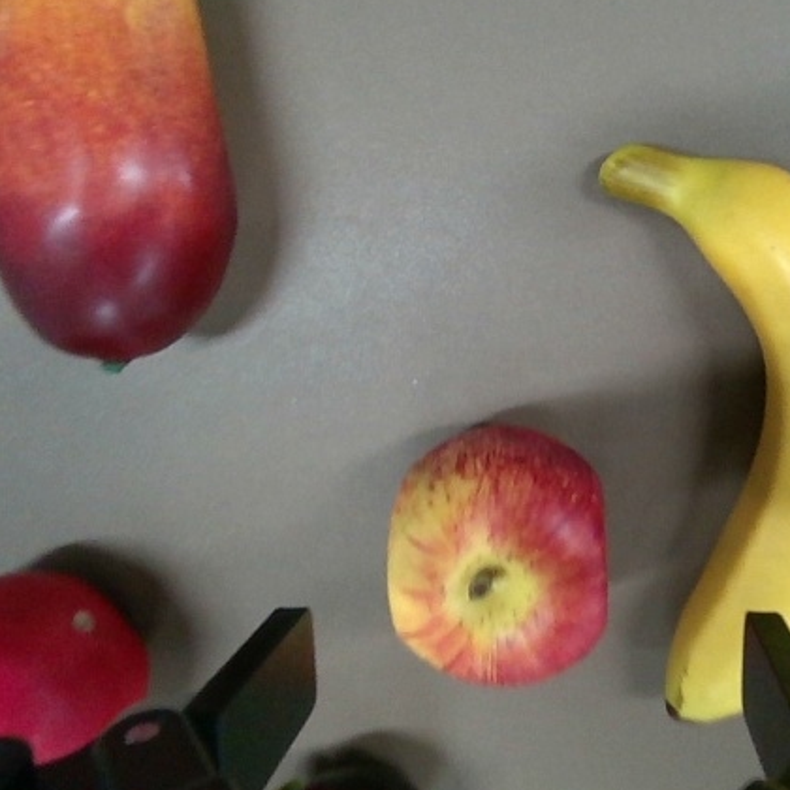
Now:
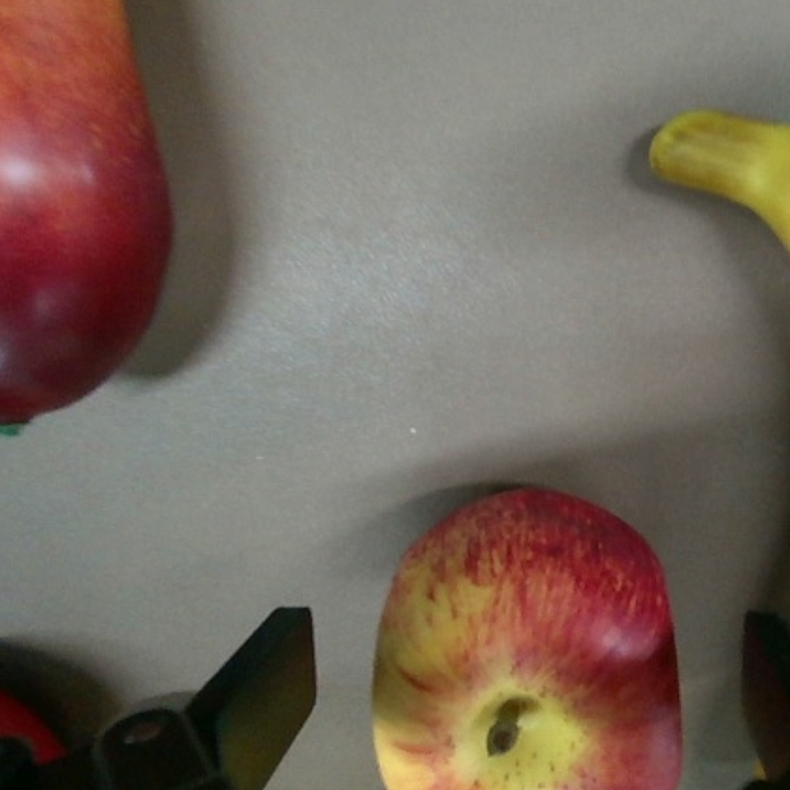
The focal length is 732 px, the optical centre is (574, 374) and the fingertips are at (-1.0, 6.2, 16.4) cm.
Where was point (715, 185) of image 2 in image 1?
[647, 200]
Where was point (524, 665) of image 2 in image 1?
[496, 535]
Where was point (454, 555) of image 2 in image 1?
[447, 463]
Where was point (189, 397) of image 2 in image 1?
[239, 352]
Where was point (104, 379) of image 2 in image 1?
[182, 333]
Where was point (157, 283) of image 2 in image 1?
[224, 262]
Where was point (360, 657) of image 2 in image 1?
[368, 560]
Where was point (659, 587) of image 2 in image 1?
[595, 490]
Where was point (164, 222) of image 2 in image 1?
[233, 216]
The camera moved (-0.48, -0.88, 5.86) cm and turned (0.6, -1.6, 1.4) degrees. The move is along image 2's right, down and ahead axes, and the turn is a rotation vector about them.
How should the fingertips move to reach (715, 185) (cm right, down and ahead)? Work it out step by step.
Match in image 1: (647, 200)
Lens distortion: small
With the camera's turn undone = (647, 200) rotated by (-0.6, 1.6, -1.4) degrees = (663, 206)
Parallax in x = 663 - 715 = -52 px
Pixels from centre = 663 - 574 = 89 px
Depth = (focal length · move right - pixels from centre · move ahead) / parallax = (732 · (-0.48) - 89 · 5.86) / (-52) = (-351.36 - 521.54) / (-52) = -872.9 / (-52) = 16.8 cm
Right of the camera = (x - centre x) · depth / focal length = (715 - 574) · 16.8 / 732 = 3.2 cm
Down from the camera = (y - centre y) · depth / focal length = (185 - 374) · 16.8 / 732 = -4.3 cm
Offset = (right, down, depth) - fingertips = (3.2, -4.3, 16.8) - (-1.0, 6.2, 16.4) = (4.2, -10.5, 0.4) cm
Between the fingers? no
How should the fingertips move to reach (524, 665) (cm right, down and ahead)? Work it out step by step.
Match in image 1: (496, 535)
Lens distortion: small
With the camera's turn undone = (496, 535) rotated by (-0.6, 1.6, -1.4) degrees = (521, 544)
Parallax in y = 544 - 665 = -121 px
Pixels from centre = 544 - 374 = 170 px
Depth = (focal length · move down - pixels from centre · move ahead) / parallax = (732 · (-0.88) - 170 · 5.86) / (-121) = (-644.16 - 996.2) / (-121) = -1640.36 / (-121) = 13.6 cm
Right of the camera = (x - centre x) · depth / focal length = (524 - 574) · 13.6 / 732 = -0.9 cm
Down from the camera = (y - centre y) · depth / focal length = (665 - 374) · 13.6 / 732 = 5.4 cm
Offset = (right, down, depth) - fingertips = (-0.9, 5.4, 13.6) - (-1.0, 6.2, 16.4) = (0.1, -0.8, -2.8) cm
Between the fingers? maybe
